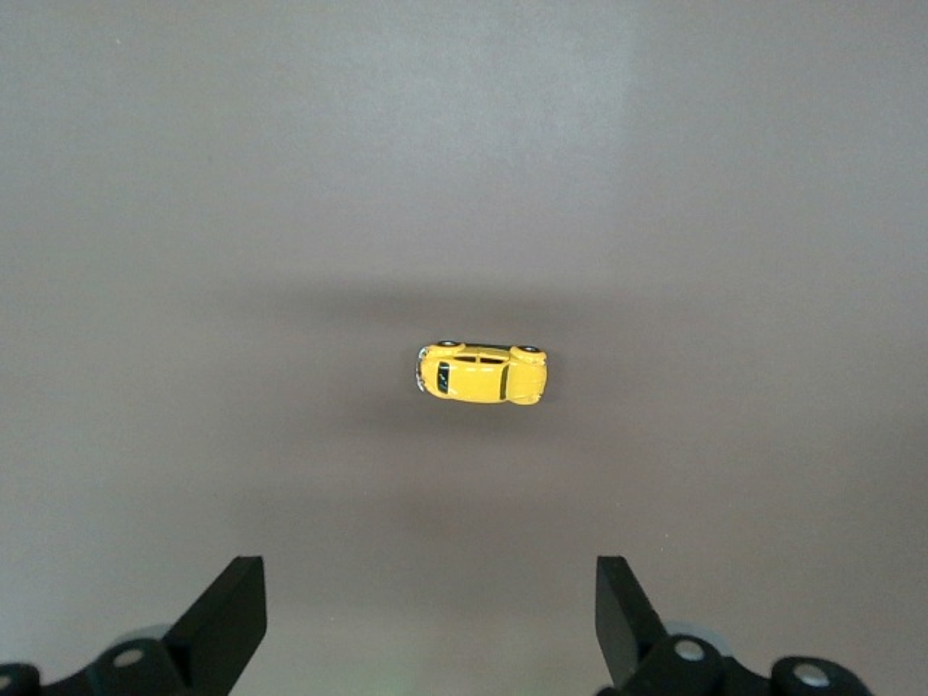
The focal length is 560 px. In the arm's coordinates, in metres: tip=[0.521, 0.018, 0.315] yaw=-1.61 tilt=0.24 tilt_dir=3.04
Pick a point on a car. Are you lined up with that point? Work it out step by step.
Car: at (479, 373)
Spot straight below the gripper: (461, 303)
Gap right in the image ~ 0.014 m
Gap up in the image ~ -0.048 m
Image right, in the arm's axes = (cos(yaw), sin(yaw)) = (cos(-1.61), sin(-1.61)) = (-0.039, -0.999)
Image up, in the arm's axes = (-sin(yaw), cos(yaw)) = (0.999, -0.039)
Move = gap right * image right + gap up * image up = 0.014 * (-0.039, -0.999) + (-0.048) * (0.999, -0.039) = (-0.048, -0.012) m
Target = tip + move = (0.521, 0.018) + (-0.048, -0.012) = (0.473, 0.006) m
Length of the move = sqrt((-0.048)**2 + (-0.012)**2) = 0.049 m
Lined up (within 0.02 m)? 0.049 >= 0.02, so no
